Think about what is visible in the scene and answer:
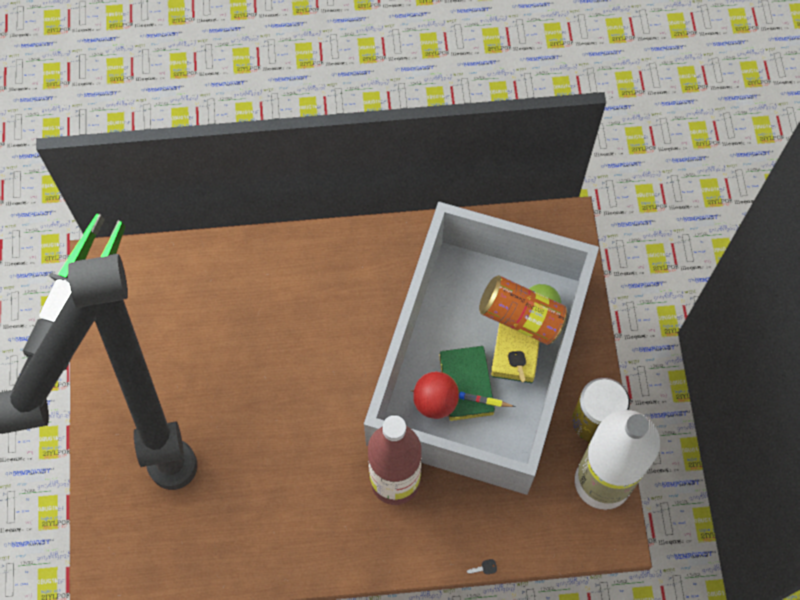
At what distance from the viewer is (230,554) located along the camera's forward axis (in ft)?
6.386

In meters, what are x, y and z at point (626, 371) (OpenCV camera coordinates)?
(0.503, 0.159, 2.865)

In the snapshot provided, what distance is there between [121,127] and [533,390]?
148.3 cm

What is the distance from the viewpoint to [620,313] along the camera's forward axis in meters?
2.916

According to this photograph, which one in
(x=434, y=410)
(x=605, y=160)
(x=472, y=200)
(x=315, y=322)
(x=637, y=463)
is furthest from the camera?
(x=605, y=160)

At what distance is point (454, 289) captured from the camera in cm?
210.2

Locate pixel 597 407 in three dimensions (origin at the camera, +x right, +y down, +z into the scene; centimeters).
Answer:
(29.4, 16.0, 191.6)

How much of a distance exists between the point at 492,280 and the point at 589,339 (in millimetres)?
216

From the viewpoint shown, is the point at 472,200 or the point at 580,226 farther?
the point at 472,200

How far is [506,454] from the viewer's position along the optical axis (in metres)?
2.000

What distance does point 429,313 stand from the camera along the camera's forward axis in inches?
82.15

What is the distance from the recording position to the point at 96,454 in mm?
2004

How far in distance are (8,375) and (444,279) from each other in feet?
4.017

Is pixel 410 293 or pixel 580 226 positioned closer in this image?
pixel 410 293

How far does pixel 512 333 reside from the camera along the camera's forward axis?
2002 mm

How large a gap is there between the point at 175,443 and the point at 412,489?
0.357m

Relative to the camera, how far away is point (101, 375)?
6.731ft
